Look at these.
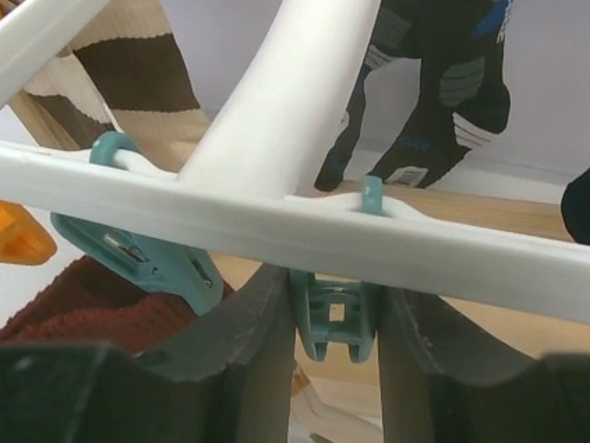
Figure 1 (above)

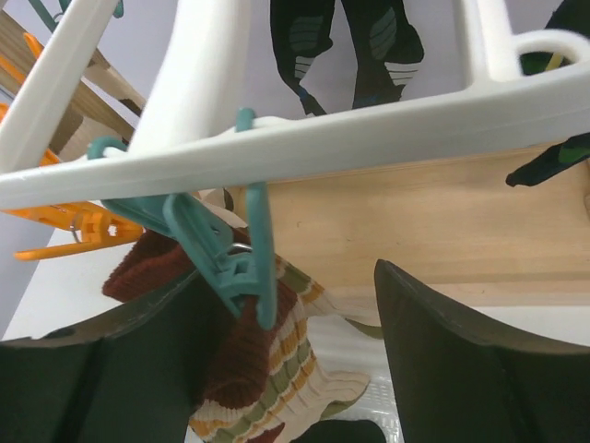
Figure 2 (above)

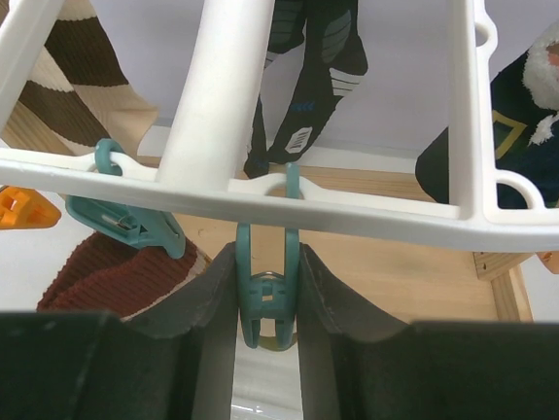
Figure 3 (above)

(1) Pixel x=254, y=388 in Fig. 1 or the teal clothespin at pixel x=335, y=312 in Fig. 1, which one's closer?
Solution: pixel x=254, y=388 in Fig. 1
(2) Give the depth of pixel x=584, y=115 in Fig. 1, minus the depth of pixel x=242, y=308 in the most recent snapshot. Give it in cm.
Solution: 47.1
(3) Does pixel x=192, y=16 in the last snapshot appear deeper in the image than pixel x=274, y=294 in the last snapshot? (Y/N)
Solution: Y
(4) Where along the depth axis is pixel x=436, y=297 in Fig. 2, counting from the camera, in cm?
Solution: 10.7
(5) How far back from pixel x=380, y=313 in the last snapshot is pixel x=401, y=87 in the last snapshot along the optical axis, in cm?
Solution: 50.7
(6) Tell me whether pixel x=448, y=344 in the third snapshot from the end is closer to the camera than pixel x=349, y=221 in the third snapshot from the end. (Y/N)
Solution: Y
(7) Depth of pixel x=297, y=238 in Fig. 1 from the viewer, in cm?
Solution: 11.1
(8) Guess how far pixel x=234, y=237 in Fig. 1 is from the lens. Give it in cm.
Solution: 11.6
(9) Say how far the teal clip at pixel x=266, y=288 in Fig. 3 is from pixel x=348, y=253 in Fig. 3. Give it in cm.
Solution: 46.0
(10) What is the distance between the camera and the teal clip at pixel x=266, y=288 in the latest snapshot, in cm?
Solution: 13.0
